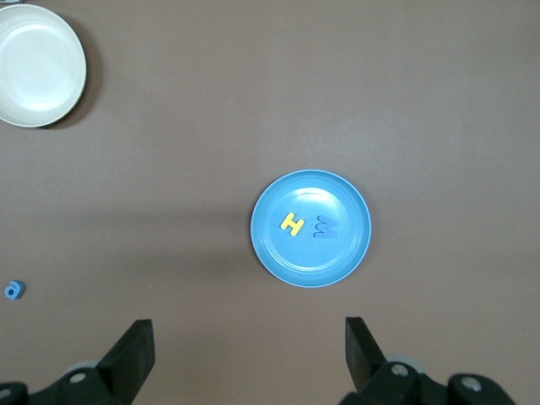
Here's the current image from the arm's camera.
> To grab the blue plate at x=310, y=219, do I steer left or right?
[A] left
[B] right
[B] right
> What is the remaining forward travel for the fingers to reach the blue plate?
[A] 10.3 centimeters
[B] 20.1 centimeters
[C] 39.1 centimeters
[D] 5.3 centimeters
[C] 39.1 centimeters
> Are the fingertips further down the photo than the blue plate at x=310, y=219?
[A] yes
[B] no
[A] yes
